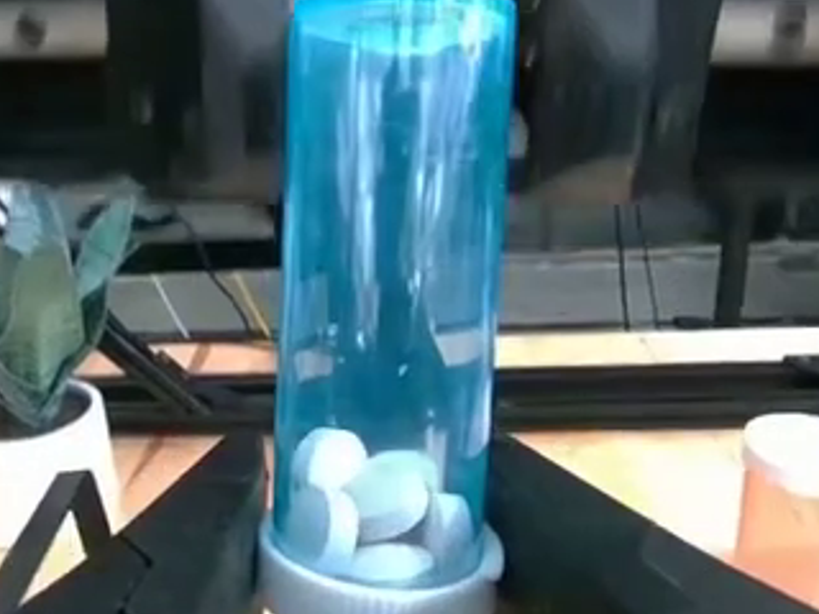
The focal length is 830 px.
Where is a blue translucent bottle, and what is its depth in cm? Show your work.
Pixel: (390, 264)
Opposite edges: (280, 343), (495, 348)
Size in pixels = √((495 - 280)² + (348 - 343)²) = 215 px
Actual size ≈ 2.2 cm
Distance from the camera = focal length × actual size / size in pixels = 830 × 2.2 / 215 = 8.5 cm
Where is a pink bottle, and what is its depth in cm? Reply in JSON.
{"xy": [799, 484], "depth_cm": 18.3}
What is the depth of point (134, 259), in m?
0.983
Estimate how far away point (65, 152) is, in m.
0.154
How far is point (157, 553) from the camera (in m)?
0.070
